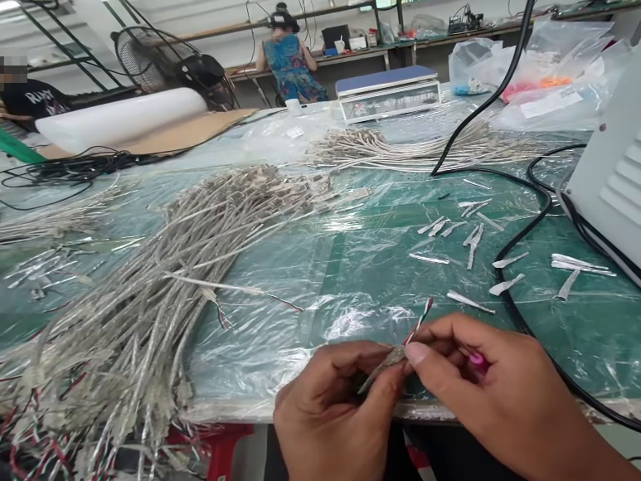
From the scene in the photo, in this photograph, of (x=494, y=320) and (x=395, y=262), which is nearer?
(x=494, y=320)

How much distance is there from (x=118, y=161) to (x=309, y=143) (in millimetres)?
579

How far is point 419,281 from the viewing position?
0.871 feet

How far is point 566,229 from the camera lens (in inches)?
10.13

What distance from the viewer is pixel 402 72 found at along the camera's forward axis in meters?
0.700

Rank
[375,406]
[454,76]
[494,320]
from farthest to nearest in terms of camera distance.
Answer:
[454,76] > [494,320] > [375,406]

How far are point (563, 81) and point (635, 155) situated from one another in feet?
2.078

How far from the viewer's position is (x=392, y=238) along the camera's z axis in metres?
0.331

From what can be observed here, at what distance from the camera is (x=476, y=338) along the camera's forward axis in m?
0.145

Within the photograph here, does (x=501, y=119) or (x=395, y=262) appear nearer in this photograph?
(x=395, y=262)

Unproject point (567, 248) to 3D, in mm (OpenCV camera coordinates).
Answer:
(271, 13, 237)

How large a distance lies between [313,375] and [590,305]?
24.1cm

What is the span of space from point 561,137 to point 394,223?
1.375 ft

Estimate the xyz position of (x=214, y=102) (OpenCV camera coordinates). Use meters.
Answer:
(-0.492, -0.886, 1.392)

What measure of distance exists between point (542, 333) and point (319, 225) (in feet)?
1.033

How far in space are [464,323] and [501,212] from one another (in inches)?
9.76

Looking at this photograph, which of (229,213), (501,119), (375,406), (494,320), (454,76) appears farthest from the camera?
(454,76)

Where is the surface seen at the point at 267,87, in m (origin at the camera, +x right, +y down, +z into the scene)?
(-0.566, -2.329, 3.157)

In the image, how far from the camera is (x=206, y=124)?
108.0 centimetres

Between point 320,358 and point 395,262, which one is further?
point 395,262

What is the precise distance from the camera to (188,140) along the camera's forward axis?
974 millimetres

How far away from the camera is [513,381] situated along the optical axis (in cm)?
12.2

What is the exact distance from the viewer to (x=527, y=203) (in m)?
0.307
